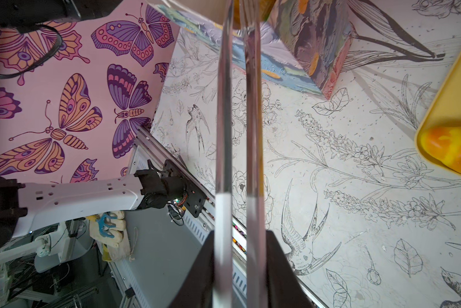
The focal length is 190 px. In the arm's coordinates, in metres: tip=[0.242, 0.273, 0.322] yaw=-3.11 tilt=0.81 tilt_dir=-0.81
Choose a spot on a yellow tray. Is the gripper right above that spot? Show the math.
Yellow tray: at (460, 81)
Spot straight below the gripper: (342, 179)
Offset right in the image ≈ 0.154 m
Offset up in the image ≈ 0.135 m
Image right, in the arm's axes = (cos(yaw), sin(yaw)) = (cos(-3.11), sin(-3.11)) = (-1.000, -0.032)
Image up, in the arm's axes = (-sin(yaw), cos(yaw)) = (0.032, -1.000)
Move = offset right × image right + offset up × image up = 0.154 × (-1.000, -0.032) + 0.135 × (0.032, -1.000) = (-0.150, -0.140) m
Goal = tip + move = (0.242, 0.273) + (-0.150, -0.140) = (0.092, 0.133) m
Length of the move = √((-0.150)² + (-0.140)²) = 0.205 m
Lined up (within 0.02 m)? 0.205 ≥ 0.02, so no
